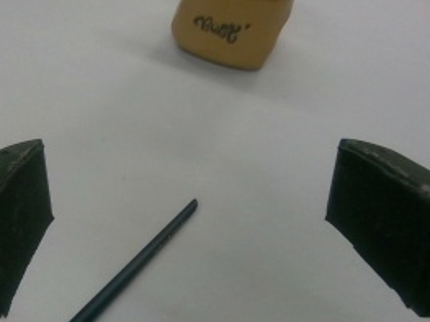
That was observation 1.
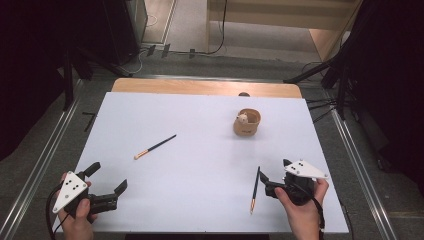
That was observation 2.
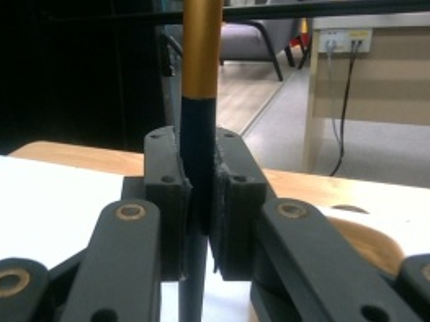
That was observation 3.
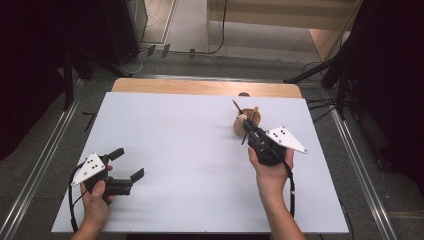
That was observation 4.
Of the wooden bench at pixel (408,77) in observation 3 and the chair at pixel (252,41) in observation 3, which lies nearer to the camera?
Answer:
The wooden bench
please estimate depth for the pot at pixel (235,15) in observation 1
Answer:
235 millimeters
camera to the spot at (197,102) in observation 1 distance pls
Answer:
248 millimeters
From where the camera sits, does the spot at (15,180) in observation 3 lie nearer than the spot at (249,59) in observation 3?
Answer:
Yep
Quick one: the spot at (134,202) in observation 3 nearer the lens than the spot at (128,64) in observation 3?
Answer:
Yep
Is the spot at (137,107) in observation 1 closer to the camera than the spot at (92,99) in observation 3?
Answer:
Yep
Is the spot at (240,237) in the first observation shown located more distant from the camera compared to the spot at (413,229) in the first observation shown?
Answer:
Yep
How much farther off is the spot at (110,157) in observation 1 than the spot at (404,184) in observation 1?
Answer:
128 millimeters
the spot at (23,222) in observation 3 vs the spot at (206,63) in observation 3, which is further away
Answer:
The spot at (23,222) in observation 3
